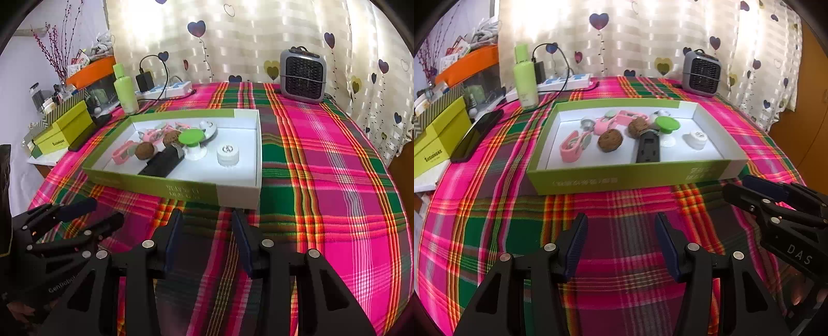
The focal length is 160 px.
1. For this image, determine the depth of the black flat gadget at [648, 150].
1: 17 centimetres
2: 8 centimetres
1
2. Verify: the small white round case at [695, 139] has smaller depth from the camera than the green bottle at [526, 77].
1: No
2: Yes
2
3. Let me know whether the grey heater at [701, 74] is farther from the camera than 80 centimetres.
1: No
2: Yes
1
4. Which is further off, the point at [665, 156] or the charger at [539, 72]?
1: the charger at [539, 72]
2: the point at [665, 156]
1
